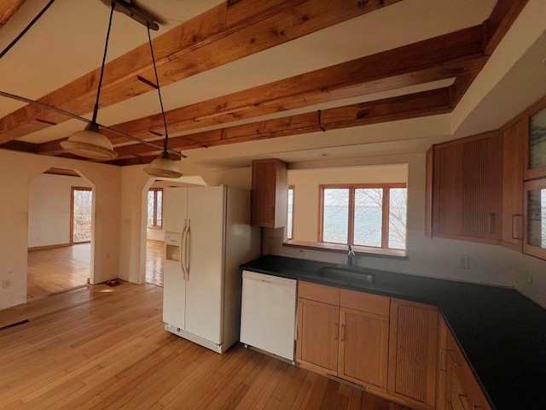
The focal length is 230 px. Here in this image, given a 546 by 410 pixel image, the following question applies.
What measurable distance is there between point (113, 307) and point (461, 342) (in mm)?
4069

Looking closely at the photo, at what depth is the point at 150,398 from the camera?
1870 mm

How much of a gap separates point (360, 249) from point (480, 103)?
5.81ft

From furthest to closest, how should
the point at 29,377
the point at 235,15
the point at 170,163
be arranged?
1. the point at 29,377
2. the point at 170,163
3. the point at 235,15

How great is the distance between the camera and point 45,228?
698 cm

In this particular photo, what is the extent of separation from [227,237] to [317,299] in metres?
1.12

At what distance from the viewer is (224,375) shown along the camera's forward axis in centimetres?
216

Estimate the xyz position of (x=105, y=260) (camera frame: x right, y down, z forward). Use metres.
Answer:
(-3.20, 1.05, 4.34)

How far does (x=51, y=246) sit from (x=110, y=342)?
6.73m

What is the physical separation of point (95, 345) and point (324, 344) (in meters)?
2.49

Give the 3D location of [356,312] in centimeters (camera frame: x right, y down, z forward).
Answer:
(73, 94, 199)

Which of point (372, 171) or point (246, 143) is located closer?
point (246, 143)

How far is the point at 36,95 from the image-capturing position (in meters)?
1.85

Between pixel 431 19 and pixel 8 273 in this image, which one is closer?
pixel 431 19

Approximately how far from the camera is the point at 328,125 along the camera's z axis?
196cm

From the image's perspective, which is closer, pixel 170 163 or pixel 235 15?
pixel 235 15

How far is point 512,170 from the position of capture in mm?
1424

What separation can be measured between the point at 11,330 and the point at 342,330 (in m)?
3.85

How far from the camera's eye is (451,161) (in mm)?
1866

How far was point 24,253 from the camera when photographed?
135 inches

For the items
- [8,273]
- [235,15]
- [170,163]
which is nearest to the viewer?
[235,15]

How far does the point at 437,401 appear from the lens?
1719mm

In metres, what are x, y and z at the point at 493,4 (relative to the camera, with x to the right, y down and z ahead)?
(0.88, -0.80, 0.91)
